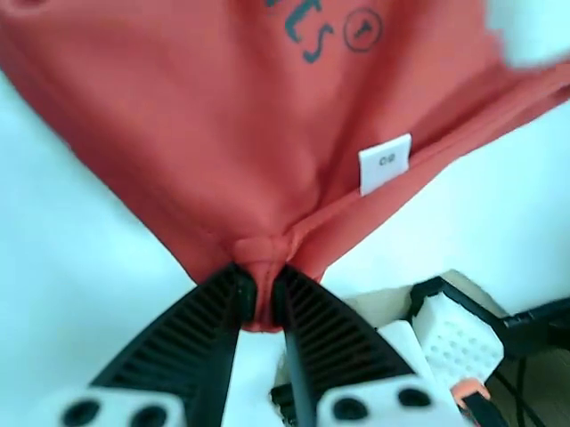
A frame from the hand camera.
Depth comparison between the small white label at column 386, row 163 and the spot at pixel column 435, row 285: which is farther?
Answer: The spot at pixel column 435, row 285.
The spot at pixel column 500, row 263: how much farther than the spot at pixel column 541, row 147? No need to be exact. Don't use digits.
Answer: Thirty-five millimetres.
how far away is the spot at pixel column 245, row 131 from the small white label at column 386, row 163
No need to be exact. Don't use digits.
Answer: Fifty-two millimetres.
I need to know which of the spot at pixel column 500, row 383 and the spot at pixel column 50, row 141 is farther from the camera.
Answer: The spot at pixel column 500, row 383.
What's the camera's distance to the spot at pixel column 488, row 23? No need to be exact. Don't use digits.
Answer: One hundred thirty-seven millimetres.
